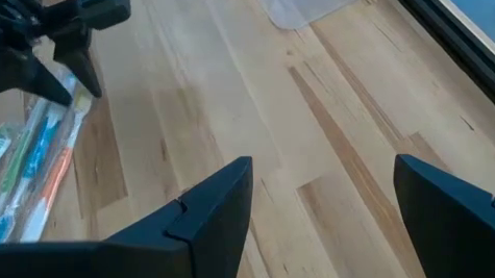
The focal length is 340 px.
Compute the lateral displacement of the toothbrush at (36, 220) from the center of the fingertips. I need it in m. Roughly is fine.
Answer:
0.24 m to the left.
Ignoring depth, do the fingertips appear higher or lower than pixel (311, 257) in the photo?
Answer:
Higher.
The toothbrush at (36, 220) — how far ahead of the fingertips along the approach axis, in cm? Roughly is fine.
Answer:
14 cm.
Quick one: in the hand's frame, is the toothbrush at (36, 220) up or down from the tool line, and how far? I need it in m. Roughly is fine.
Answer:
0.14 m down.
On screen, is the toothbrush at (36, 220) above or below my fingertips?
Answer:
Below.
